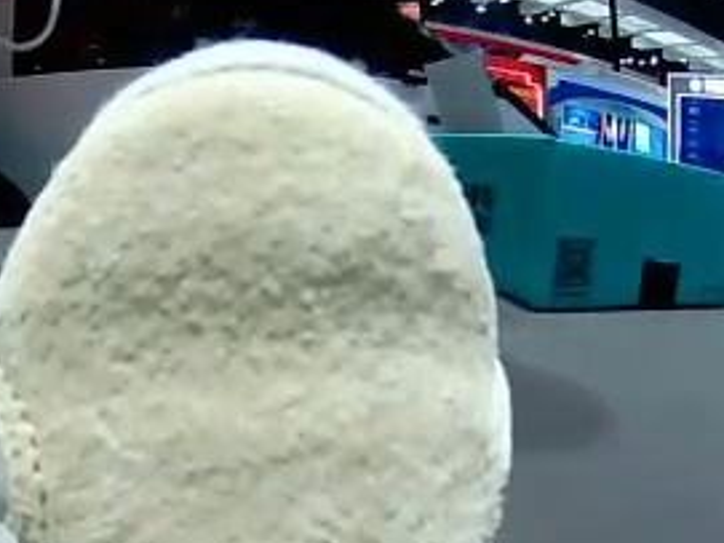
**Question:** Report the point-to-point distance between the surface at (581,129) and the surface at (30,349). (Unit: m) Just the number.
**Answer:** 6.771

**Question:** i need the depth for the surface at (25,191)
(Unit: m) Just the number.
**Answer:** 2.223

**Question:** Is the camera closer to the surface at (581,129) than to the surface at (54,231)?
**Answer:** no

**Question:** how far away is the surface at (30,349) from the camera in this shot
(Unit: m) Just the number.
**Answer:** 0.050

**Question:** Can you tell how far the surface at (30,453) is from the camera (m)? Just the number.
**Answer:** 0.047

